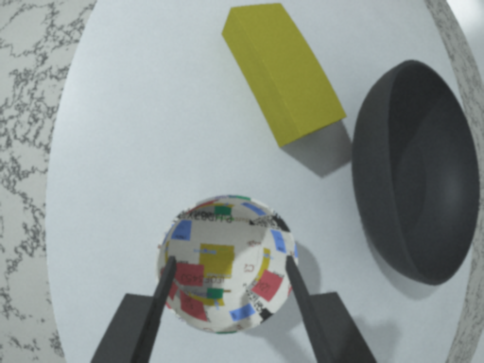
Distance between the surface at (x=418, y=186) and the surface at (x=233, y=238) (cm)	28
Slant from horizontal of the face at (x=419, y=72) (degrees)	87
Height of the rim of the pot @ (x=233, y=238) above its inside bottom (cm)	5
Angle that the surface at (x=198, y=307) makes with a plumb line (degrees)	8
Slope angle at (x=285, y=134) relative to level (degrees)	90
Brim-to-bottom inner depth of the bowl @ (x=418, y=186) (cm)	8
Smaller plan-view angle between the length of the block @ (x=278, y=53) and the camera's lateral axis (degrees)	64
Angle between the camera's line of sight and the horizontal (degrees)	73
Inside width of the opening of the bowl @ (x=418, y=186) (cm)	25
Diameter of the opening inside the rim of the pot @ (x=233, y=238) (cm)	10
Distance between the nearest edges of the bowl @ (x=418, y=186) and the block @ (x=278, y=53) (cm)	1
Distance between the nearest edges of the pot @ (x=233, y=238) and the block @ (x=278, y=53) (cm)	7
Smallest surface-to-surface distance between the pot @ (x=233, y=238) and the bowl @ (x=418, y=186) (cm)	7
